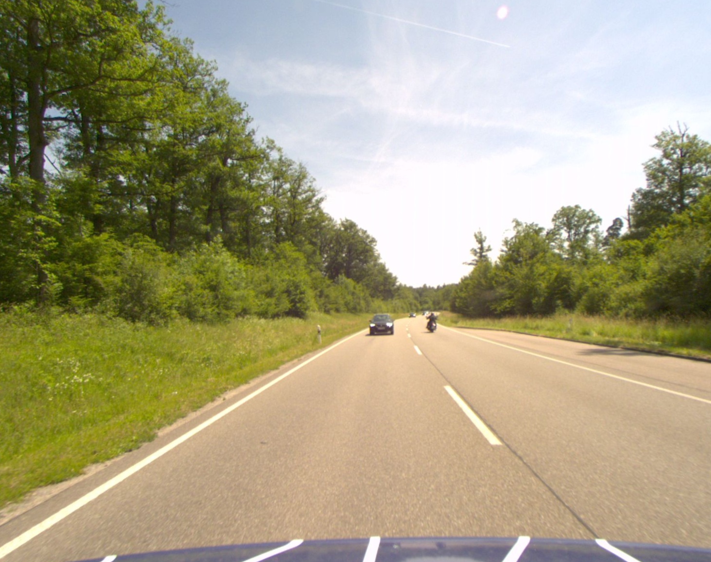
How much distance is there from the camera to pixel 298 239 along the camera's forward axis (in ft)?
236

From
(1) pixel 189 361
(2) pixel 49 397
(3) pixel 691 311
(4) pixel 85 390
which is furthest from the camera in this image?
(3) pixel 691 311

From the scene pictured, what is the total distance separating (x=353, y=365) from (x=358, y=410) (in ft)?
22.0

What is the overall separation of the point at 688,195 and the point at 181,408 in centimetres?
6518

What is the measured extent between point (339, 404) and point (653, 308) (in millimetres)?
23724

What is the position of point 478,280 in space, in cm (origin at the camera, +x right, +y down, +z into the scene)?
(1661, 11, 5862)

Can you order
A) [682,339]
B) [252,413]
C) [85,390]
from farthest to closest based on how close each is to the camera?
[682,339] > [85,390] > [252,413]

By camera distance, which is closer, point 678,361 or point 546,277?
point 678,361

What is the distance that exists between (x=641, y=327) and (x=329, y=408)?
776 inches

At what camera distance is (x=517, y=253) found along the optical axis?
169 feet

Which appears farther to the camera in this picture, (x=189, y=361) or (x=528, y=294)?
(x=528, y=294)

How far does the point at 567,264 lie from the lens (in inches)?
1740

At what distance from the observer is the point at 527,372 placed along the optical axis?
1116 centimetres

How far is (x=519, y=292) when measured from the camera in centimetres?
4406

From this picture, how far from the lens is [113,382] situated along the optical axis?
11.5 metres

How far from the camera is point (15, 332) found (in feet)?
43.5

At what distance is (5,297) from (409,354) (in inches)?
628

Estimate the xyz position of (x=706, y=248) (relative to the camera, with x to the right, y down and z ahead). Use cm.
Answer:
(1853, -166, 2253)

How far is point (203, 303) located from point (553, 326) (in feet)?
75.6

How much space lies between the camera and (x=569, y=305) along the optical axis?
40.2 m

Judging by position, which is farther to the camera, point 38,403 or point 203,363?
point 203,363

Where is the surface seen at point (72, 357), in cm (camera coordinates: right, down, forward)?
(-778, 215, 1245)

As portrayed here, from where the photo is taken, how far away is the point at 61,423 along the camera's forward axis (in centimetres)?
789
